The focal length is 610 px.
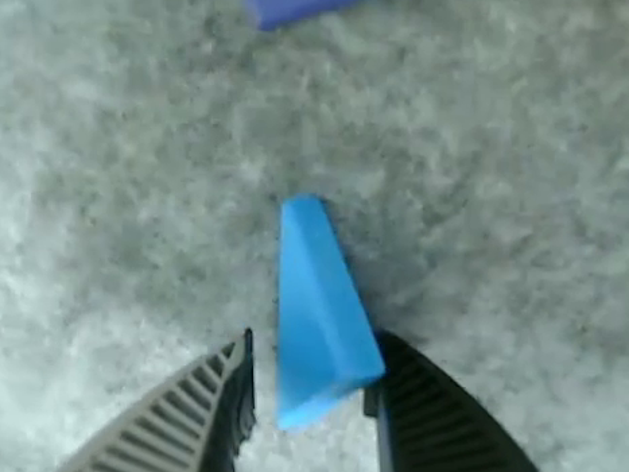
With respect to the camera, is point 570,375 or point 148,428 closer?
point 148,428

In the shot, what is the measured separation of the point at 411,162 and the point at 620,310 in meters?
0.055

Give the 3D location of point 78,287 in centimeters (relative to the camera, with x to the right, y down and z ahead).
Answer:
(-4.7, 1.0, 12.2)

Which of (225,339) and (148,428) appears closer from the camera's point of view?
(148,428)

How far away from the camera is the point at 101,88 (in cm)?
10.7

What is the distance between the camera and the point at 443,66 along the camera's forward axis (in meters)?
0.107

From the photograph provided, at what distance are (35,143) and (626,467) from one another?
0.144m

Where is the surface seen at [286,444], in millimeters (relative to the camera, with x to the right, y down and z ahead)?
(-6, 46, 136)

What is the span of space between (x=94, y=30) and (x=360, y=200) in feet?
0.182

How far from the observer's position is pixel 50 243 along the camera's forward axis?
0.118 meters

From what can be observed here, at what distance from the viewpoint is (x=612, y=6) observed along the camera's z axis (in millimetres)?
104

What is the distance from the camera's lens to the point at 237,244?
0.119 metres

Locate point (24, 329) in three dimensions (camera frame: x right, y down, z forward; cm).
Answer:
(-5.9, 1.9, 12.5)

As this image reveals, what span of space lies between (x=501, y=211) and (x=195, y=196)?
5.8 cm

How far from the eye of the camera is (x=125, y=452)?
0.283 feet

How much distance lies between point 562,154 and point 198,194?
6.8cm

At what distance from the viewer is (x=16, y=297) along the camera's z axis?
122mm

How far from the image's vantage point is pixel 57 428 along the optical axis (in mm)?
135

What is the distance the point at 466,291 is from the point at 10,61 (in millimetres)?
95

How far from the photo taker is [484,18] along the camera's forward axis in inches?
4.10
